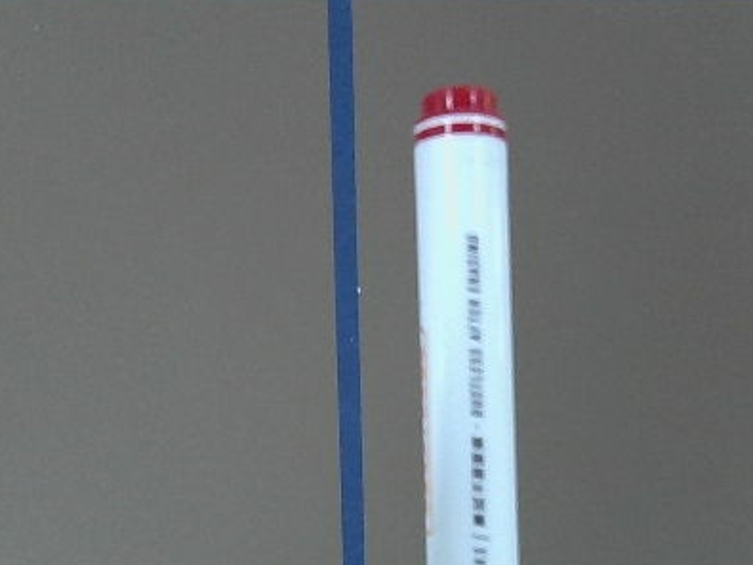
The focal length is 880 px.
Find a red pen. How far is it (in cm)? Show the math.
Location: (468, 457)
Edges: (423, 454), (515, 451)
Span in the image = sqrt((515 - 423)**2 + (454 - 451)**2) = 92 px
Real span ~ 1.3 cm
Distance from the camera = focal length * real span / span in the image = 880 * 1.3 / 92 = 12.4 cm
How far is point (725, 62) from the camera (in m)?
0.377
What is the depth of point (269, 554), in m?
0.397
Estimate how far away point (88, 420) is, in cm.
39.0
